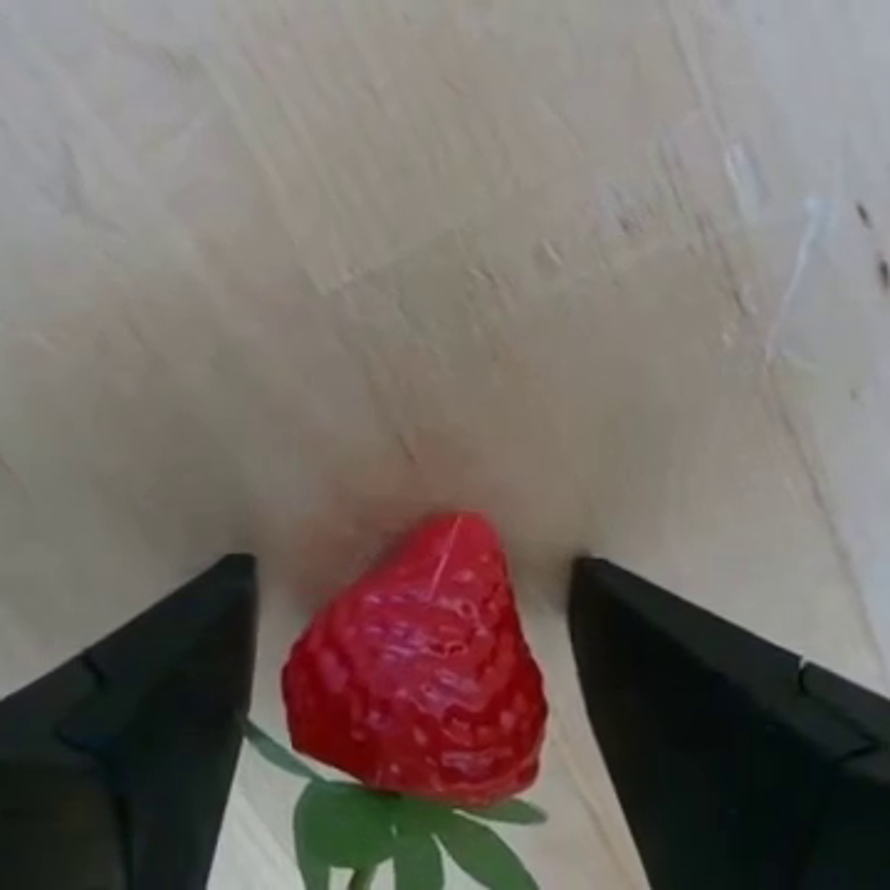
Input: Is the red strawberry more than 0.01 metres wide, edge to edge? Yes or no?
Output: Yes.
